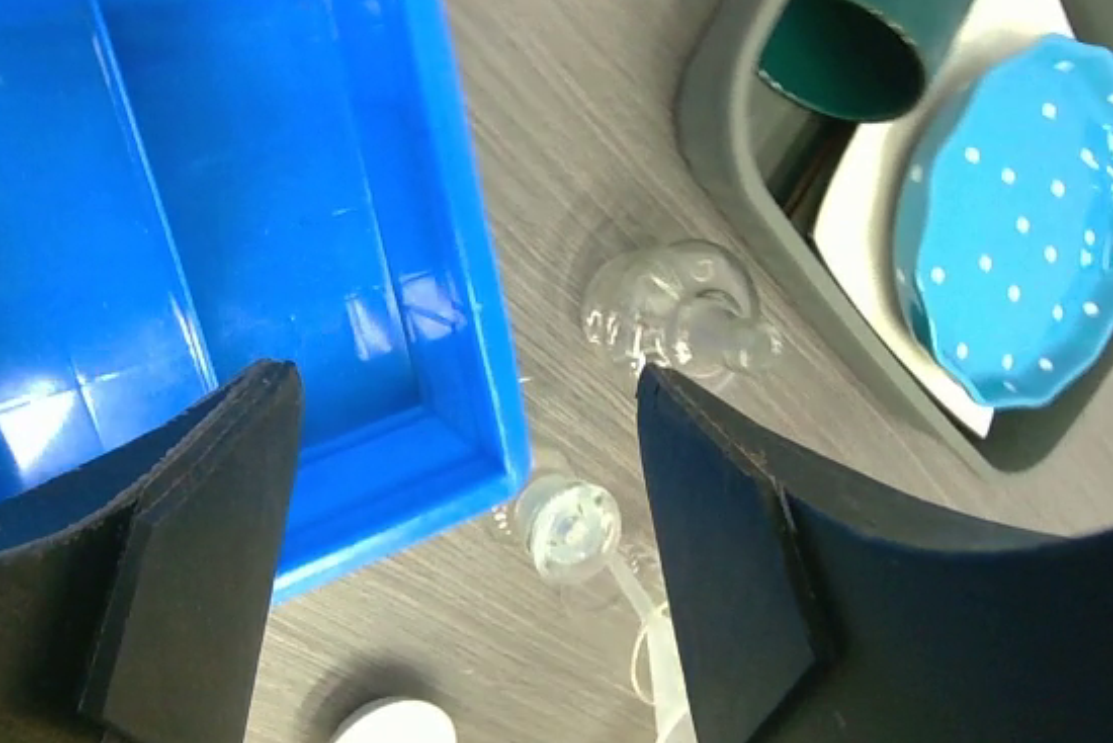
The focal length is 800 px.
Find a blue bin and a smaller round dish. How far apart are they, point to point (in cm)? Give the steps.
Blue bin: at (152, 154), depth ≈ 28.9 cm
Smaller round dish: at (1012, 233), depth ≈ 42.8 cm
Gap in the image plane ≈ 40.8 cm
Depth gap = 42.8 − 28.9 = 13.9 cm
Straight-line distance = √(gap in the image plane² + depth gap²) = √(40.8² + 13.9²) = 43.1 cm
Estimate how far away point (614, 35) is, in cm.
36.3
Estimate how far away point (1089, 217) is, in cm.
45.2
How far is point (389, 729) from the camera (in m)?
0.357
